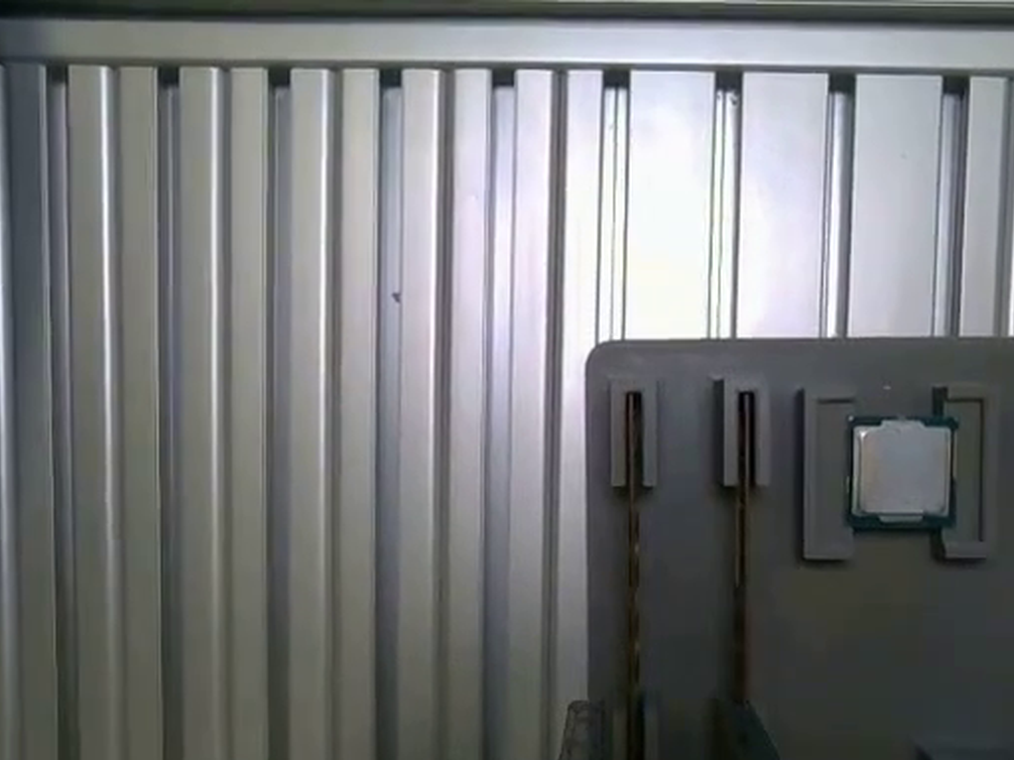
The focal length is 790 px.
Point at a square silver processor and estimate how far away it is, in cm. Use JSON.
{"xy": [903, 457], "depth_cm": 25.6}
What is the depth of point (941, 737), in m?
0.273
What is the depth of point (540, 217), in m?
0.273
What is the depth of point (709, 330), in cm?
27.3
